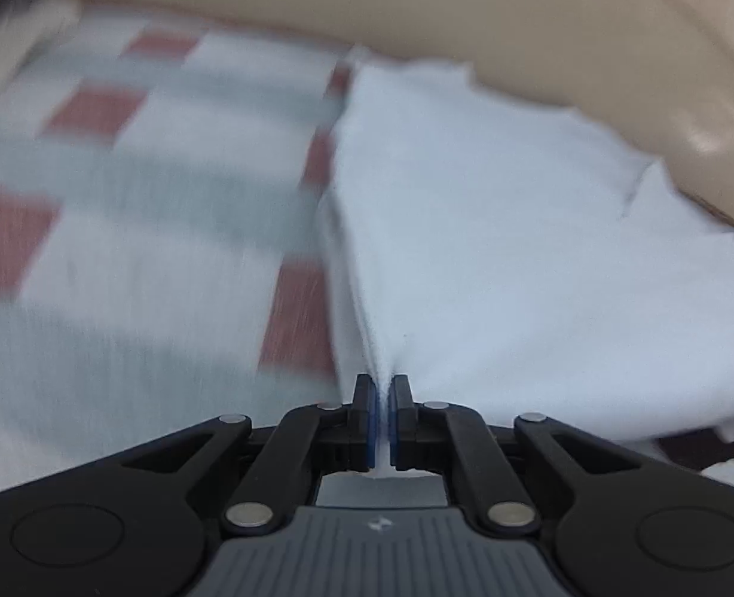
> Given the point located at x=581, y=20 and the point located at x=91, y=247, return the one farther from the camera.
the point located at x=581, y=20
> The surface at x=181, y=165 nearer to the lens than the surface at x=424, y=457?
no
> I want the one farther from the camera, the surface at x=217, y=440 or the surface at x=689, y=140.
the surface at x=689, y=140
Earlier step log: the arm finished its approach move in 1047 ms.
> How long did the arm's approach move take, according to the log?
1047 ms
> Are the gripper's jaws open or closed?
The jaws are closed or very nearly closed.
> Depth to the surface at x=165, y=34, please.
41.4 centimeters
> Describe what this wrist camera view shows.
A black two-fingered gripper is at the bottom of the view, with its tips at the edge of a plain white cloth. The cloth lies over a checked fabric in white, pale blue-green and dull red. A smooth beige surface runs along the top of the photo.
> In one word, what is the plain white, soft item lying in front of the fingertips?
Cloth
